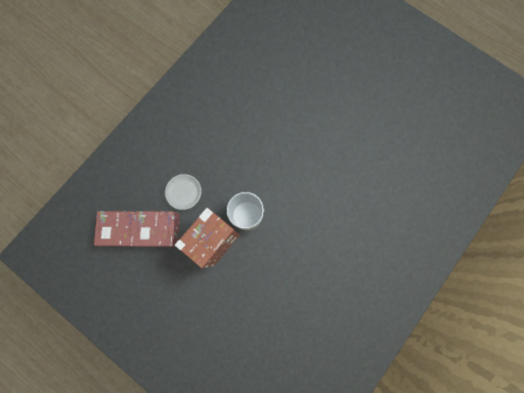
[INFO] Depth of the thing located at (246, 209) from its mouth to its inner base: 8 cm
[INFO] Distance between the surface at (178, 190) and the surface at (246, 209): 14 cm
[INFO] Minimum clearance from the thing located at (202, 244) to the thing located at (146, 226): 3 cm
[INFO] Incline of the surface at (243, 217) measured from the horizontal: 0 deg
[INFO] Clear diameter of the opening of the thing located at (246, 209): 6 cm
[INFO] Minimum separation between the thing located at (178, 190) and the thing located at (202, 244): 5 cm
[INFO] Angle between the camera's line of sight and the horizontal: 80 deg
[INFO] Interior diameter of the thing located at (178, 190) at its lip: 7 cm
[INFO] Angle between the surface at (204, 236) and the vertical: 90 deg
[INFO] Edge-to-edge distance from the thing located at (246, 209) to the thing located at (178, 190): 7 cm
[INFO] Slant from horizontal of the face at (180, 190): 0 deg
